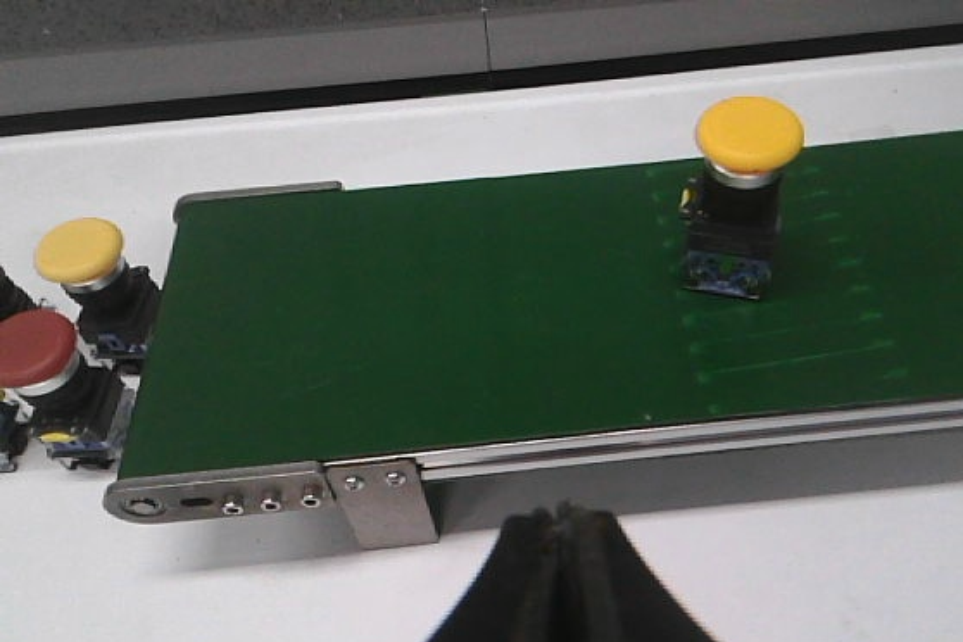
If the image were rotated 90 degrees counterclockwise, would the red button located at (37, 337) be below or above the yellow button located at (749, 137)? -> Below.
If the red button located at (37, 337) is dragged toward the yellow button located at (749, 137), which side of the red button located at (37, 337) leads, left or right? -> Right.
